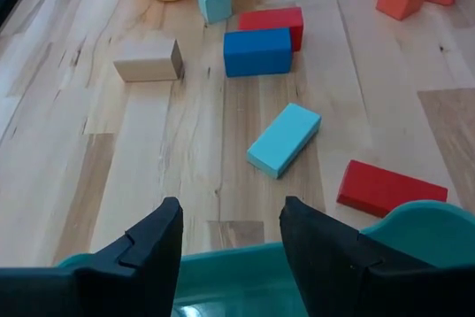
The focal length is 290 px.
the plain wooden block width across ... 1.6 inches
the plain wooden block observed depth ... 10.8 inches
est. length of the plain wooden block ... 2.6 inches
